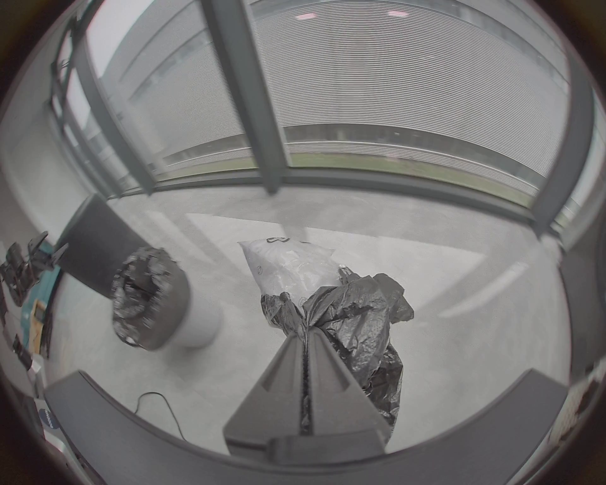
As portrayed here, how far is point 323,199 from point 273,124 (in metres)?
0.396

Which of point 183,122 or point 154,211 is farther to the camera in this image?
point 154,211

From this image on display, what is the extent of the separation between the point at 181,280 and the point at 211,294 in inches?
9.44

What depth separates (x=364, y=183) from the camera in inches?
26.89

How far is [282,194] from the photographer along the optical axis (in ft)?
2.531

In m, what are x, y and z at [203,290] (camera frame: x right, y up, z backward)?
(-0.368, -0.178, -0.536)

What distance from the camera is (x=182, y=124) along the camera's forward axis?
70.7cm

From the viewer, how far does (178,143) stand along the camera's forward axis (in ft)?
2.737

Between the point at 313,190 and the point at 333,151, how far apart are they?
0.671ft

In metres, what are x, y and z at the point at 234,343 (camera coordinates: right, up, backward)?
(-0.200, -0.298, -0.413)

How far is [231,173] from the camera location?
945mm

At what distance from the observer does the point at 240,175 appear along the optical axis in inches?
35.36

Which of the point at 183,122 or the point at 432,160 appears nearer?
the point at 432,160

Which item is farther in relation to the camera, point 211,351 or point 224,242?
point 224,242

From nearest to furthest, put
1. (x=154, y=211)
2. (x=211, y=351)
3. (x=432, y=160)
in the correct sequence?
(x=211, y=351), (x=432, y=160), (x=154, y=211)

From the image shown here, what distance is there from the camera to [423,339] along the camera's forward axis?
32.8cm

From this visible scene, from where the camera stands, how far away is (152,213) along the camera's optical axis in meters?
0.999

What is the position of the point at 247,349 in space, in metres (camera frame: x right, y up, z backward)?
(-0.155, -0.302, -0.400)

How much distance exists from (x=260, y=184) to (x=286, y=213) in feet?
1.066

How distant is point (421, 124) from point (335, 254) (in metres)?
0.597

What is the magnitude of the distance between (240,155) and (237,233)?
19.90 inches

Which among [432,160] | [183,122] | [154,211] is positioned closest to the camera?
[432,160]

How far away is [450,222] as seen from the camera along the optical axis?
511mm
